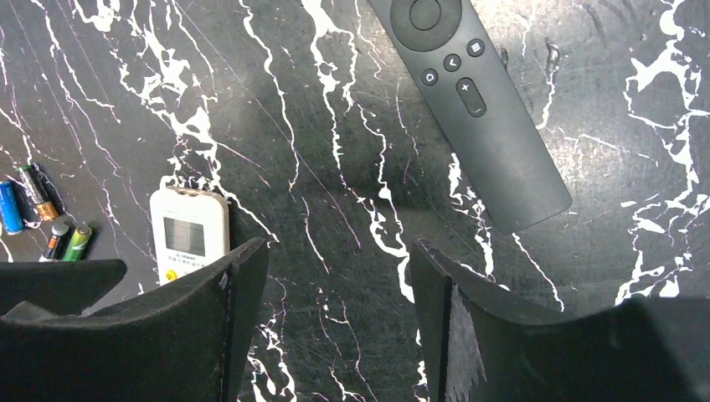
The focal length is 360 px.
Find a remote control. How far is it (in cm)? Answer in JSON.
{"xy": [434, 29], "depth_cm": 16.6}
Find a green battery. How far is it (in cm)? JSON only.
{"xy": [82, 234], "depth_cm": 26.9}
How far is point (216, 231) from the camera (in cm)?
22.3
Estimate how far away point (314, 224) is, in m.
0.230
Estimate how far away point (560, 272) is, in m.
0.204
